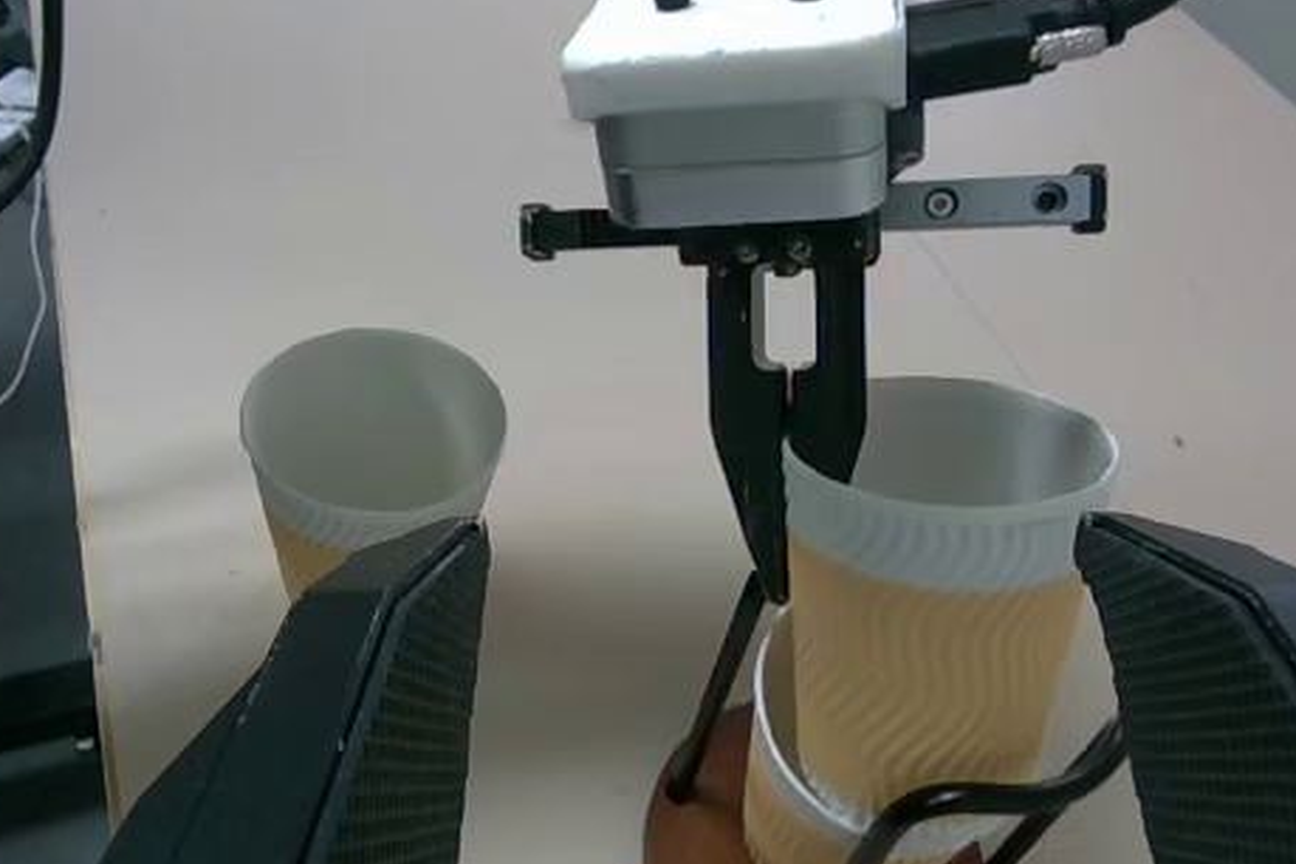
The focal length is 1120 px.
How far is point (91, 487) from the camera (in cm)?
37.7
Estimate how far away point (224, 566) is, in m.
0.37
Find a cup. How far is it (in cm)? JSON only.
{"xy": [936, 577], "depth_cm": 21.3}
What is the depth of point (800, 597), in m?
0.24
